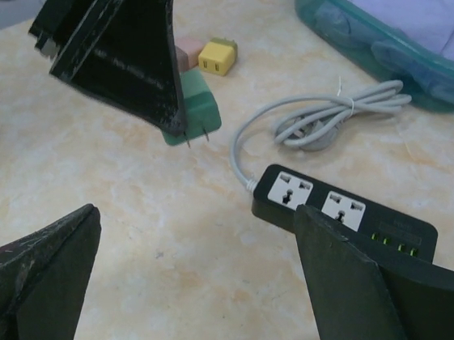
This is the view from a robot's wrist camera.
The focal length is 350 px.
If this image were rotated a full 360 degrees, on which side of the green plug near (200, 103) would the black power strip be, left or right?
right

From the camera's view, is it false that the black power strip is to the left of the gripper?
yes

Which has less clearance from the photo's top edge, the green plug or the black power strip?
the green plug

